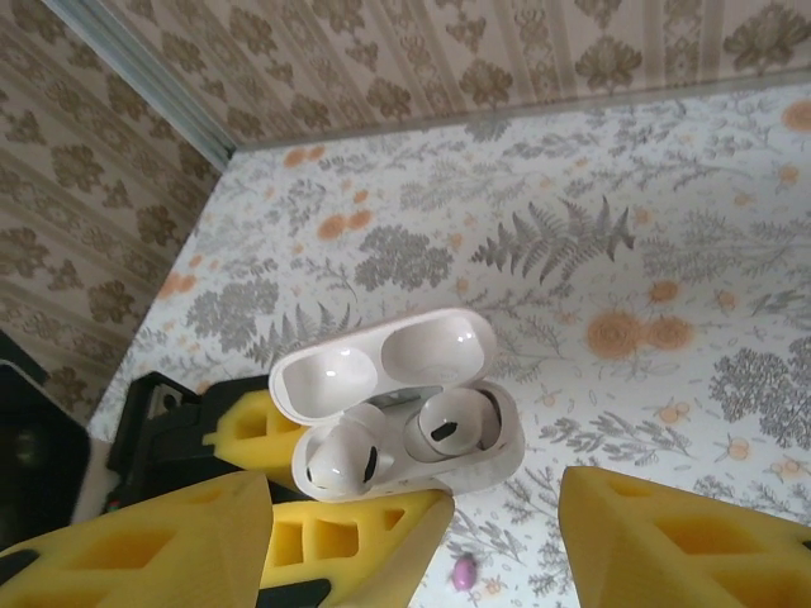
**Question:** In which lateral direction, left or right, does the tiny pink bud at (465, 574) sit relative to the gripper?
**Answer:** Right

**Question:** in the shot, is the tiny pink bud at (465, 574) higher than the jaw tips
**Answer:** No

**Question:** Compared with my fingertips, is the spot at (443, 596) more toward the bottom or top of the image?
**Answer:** Bottom

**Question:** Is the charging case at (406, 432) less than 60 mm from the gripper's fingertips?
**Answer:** Yes

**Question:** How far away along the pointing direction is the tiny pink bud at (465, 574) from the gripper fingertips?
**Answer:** 177 mm

